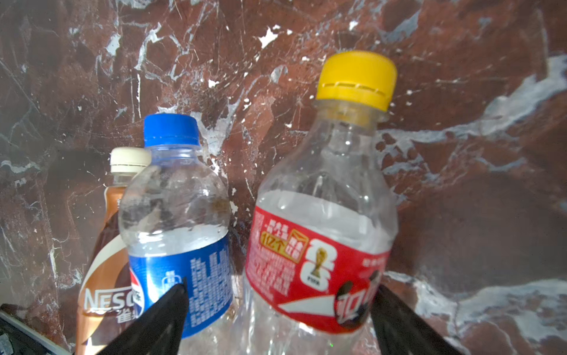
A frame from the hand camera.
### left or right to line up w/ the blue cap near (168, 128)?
Easy: left.

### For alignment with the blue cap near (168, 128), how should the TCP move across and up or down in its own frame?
Shift 5.8 centimetres left and 6.1 centimetres up.

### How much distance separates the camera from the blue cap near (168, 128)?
The depth is 11.0 centimetres.

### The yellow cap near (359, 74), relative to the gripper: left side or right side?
It's right for the yellow cap near (359, 74).

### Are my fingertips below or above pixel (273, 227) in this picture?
In the picture, the fingertips are below pixel (273, 227).

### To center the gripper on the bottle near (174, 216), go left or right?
Left, that's it.

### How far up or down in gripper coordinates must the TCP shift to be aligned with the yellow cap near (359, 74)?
The gripper should go 8.6 centimetres up.

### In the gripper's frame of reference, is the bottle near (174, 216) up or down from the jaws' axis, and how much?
Move the gripper 2.8 centimetres up.

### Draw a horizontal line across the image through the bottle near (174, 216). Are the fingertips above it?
No.

